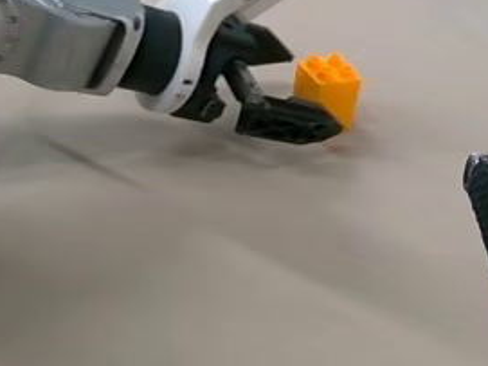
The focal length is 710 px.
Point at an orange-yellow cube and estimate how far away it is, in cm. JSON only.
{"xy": [330, 80], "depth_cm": 42.8}
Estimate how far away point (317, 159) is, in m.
0.418
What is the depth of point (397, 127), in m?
0.454
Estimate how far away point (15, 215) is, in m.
0.359
